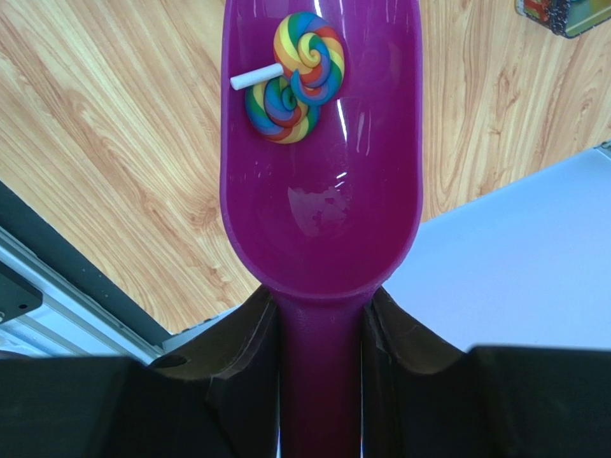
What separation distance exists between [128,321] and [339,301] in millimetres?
432

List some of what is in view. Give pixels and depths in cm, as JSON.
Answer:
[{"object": "purple scoop", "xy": [318, 219], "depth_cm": 13.1}]

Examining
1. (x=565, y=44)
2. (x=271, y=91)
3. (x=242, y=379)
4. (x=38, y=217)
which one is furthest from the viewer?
(x=565, y=44)

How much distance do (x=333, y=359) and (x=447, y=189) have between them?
42.1 cm

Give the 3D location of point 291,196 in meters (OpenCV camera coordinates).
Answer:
(-0.004, -0.010, 0.132)

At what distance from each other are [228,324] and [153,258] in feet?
1.069

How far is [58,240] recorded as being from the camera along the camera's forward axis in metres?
0.355

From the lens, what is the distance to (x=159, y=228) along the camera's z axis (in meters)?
0.370

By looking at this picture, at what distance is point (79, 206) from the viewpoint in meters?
0.325

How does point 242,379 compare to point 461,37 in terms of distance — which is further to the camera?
point 461,37

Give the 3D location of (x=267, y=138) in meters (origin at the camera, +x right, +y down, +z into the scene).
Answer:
(-0.011, -0.027, 0.124)

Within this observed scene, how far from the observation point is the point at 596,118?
1.620 ft

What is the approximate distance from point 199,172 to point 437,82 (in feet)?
0.735

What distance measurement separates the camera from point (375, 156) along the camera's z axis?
0.405 ft

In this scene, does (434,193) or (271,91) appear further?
(434,193)

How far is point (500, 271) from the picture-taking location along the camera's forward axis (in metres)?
0.538

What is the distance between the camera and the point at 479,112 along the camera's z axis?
0.412m

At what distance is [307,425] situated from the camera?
0.109m
